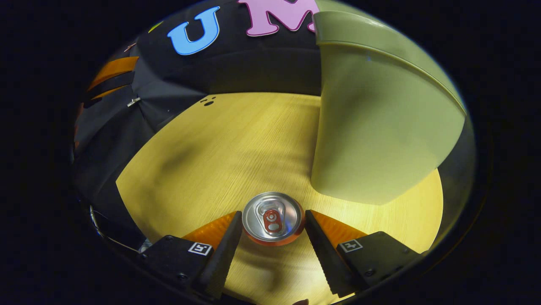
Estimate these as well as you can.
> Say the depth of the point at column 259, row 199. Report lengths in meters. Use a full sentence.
The camera sees the point at column 259, row 199 at a depth of 0.12 m.
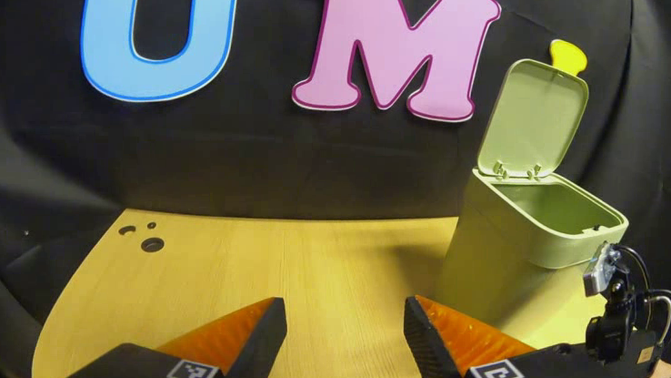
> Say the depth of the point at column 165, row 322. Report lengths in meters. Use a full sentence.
The camera sees the point at column 165, row 322 at a depth of 0.37 m.
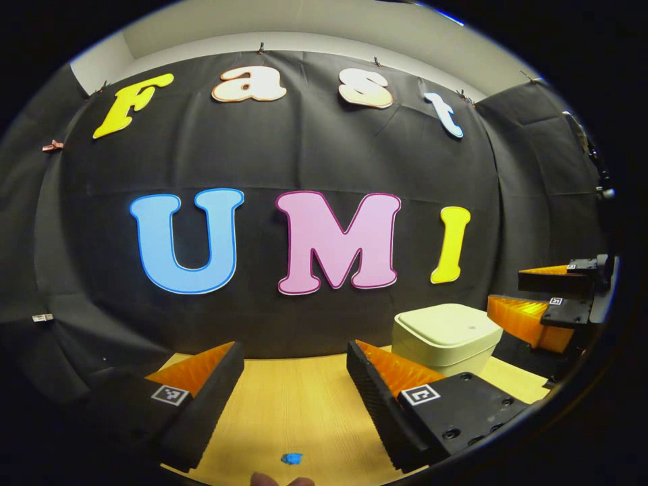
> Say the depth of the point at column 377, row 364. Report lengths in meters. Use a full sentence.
The camera sees the point at column 377, row 364 at a depth of 0.10 m.
